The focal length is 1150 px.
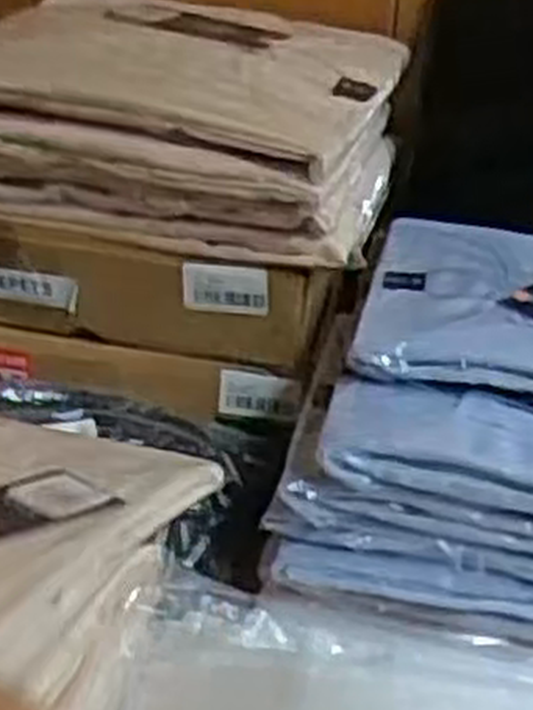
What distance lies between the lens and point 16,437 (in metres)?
0.556

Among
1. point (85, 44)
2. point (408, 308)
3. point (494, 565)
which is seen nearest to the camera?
point (494, 565)

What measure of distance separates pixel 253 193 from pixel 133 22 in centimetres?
18.8

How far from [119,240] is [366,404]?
198 mm

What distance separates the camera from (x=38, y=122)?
646 mm

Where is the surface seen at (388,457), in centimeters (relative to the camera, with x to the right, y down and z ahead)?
(5.6, 4.7, 52.2)

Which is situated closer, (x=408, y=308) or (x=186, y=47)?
(x=408, y=308)

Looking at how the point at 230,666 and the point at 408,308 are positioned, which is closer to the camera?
the point at 230,666

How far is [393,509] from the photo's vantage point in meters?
0.542

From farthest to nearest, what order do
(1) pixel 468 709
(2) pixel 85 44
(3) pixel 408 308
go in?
(2) pixel 85 44, (3) pixel 408 308, (1) pixel 468 709

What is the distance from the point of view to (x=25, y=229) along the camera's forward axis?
2.263 ft

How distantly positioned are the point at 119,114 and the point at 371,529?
265 mm

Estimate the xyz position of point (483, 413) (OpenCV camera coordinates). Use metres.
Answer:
(0.107, 0.029, 0.560)

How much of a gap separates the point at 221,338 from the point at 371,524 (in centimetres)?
18.5

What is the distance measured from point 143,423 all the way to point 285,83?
0.709 feet

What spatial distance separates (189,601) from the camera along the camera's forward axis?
56.4 cm

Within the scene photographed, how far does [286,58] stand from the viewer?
0.714 meters

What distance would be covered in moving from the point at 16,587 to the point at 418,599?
22.5 cm

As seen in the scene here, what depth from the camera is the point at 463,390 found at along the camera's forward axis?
0.571 meters

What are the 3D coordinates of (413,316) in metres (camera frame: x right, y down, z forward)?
(0.078, -0.020, 0.606)

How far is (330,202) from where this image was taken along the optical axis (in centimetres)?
63.8

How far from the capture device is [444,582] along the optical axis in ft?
1.851

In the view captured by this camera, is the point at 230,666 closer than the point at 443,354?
Yes
